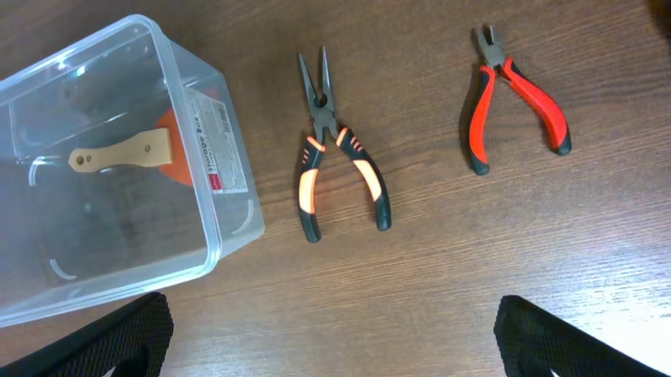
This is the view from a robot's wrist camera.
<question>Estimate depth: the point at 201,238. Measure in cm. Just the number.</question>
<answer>33.8</answer>
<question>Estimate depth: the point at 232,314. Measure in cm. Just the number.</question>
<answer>33.5</answer>
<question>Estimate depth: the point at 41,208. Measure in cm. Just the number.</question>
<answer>39.4</answer>
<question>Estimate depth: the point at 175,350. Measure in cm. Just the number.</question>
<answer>35.5</answer>
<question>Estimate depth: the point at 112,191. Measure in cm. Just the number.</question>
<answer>36.5</answer>
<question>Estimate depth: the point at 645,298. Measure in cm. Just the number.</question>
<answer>24.5</answer>
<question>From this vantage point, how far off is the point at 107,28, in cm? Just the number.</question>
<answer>23.8</answer>
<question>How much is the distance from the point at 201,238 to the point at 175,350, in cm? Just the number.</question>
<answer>12.7</answer>
